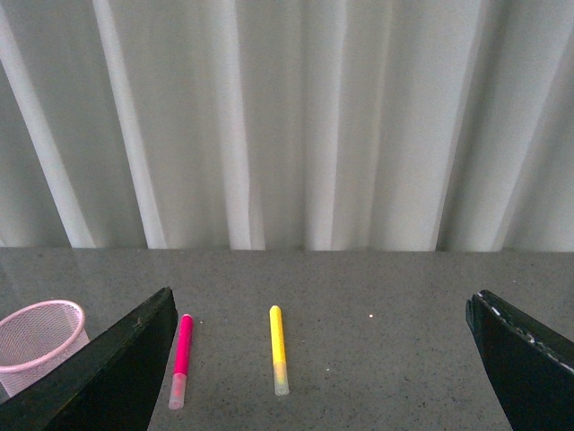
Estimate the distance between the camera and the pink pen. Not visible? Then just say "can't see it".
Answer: 42.6cm.
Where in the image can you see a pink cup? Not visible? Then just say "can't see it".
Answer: (36, 337)
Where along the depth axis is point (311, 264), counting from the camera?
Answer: 61.7cm.
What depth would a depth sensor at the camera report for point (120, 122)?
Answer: 52.7cm.
